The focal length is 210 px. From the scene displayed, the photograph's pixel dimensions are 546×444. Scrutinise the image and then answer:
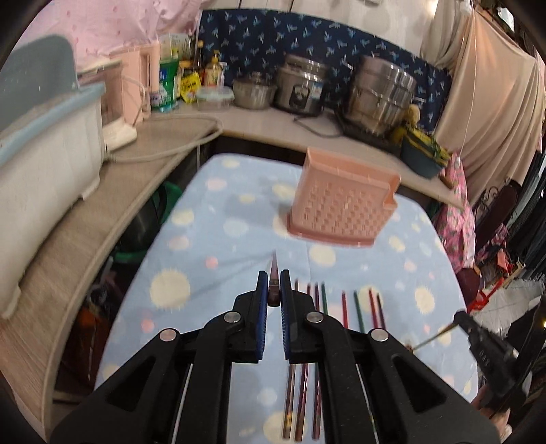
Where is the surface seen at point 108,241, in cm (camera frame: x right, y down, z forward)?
(-22.9, 2.8, 22.4)

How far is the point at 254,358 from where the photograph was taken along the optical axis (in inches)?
2.50

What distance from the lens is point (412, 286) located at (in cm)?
34.3

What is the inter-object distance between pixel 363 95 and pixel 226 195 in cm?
66.7

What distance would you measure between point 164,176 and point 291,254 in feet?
0.913

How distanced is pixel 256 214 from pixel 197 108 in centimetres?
58.7

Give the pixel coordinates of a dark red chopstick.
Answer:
(273, 273)

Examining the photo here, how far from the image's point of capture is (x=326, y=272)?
1.111 ft

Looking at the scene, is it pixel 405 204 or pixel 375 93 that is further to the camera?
pixel 375 93

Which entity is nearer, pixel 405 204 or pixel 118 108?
pixel 118 108

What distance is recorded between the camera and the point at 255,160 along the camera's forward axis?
1.834 ft

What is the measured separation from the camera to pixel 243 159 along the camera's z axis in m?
0.554

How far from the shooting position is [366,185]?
0.983 feet

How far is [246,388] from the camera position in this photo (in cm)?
19.4

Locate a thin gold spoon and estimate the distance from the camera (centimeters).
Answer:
[431, 340], 25.8 centimeters

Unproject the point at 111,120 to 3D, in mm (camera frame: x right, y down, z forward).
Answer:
(-407, -253, 362)

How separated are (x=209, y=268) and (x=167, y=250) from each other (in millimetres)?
80

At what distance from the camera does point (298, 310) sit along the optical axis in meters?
0.082

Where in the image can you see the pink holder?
[341,208]

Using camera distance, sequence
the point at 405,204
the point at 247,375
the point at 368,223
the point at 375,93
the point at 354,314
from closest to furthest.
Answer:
1. the point at 247,375
2. the point at 354,314
3. the point at 368,223
4. the point at 405,204
5. the point at 375,93
